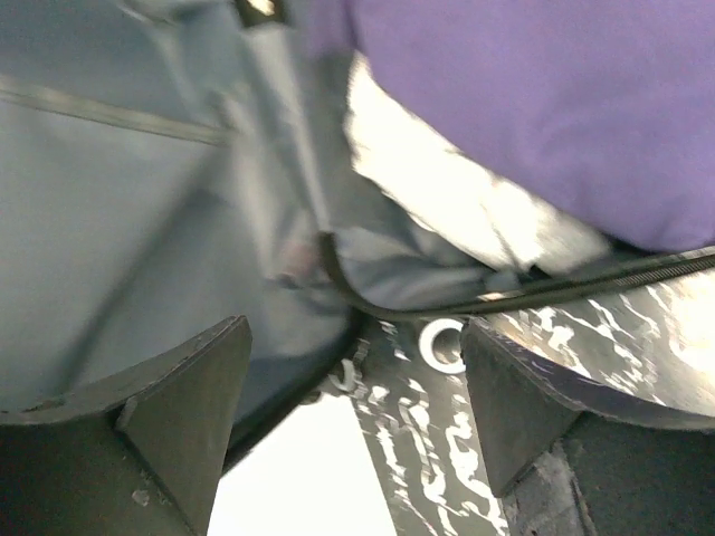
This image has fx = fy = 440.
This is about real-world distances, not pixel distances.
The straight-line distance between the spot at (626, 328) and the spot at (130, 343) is 0.40 m.
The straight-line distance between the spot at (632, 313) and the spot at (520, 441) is 0.33 m.
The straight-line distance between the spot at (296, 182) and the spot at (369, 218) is 0.07 m.
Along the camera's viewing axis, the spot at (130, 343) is 0.31 m out.
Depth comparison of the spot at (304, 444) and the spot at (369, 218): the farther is the spot at (304, 444).
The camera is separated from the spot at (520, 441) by 0.10 m.
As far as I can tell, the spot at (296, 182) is 0.38 m from the camera.
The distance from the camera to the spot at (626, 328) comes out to 0.37 m.
